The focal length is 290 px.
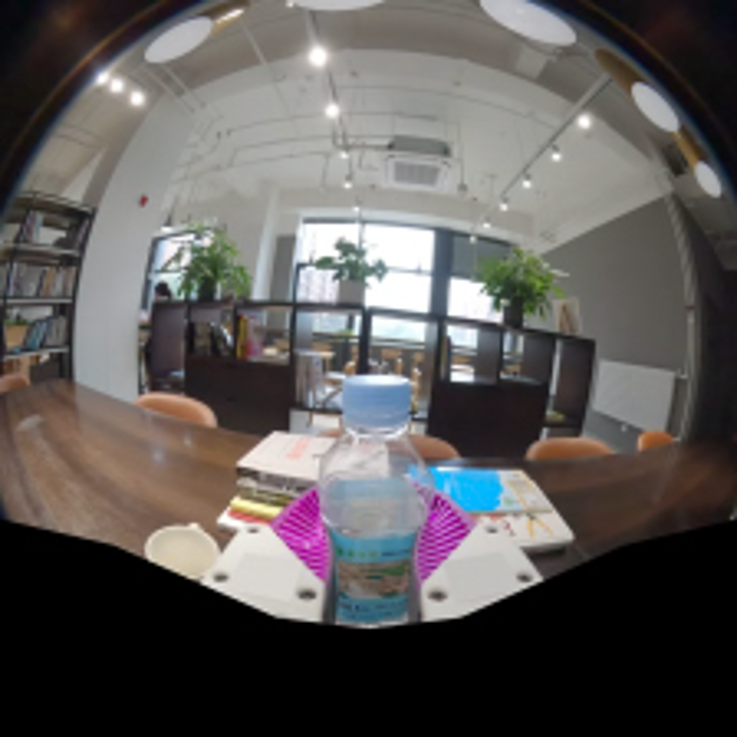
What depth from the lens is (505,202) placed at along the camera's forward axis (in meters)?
3.014

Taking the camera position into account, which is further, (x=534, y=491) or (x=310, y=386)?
(x=310, y=386)

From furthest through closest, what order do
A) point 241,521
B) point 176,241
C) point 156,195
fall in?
point 176,241
point 156,195
point 241,521

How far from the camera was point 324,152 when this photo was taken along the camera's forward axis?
12.686 feet

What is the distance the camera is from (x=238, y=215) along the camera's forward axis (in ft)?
17.029

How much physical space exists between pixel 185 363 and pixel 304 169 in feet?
16.045

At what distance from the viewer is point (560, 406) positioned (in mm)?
1808

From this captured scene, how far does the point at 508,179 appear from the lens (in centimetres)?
384.8

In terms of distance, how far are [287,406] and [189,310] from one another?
2.888 feet

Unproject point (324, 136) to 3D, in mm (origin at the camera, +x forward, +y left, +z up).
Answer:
(3401, 719, 3668)

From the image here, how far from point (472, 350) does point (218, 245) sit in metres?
5.188

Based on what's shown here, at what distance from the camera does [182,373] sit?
1.721 metres

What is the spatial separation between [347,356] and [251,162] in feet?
14.682

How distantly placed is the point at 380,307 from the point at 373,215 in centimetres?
519.0

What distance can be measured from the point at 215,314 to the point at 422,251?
5242 millimetres

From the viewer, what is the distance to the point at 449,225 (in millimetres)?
5681

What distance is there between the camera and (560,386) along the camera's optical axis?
183.3 cm

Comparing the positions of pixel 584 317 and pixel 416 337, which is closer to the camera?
pixel 584 317

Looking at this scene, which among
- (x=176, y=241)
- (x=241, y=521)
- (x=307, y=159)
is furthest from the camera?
(x=176, y=241)

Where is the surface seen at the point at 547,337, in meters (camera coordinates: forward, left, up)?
(1.513, -1.092, 0.187)

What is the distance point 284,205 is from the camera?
18.114ft

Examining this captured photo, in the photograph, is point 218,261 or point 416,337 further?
point 416,337

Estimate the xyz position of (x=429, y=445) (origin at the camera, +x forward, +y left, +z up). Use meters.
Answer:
(0.730, -0.158, -0.206)
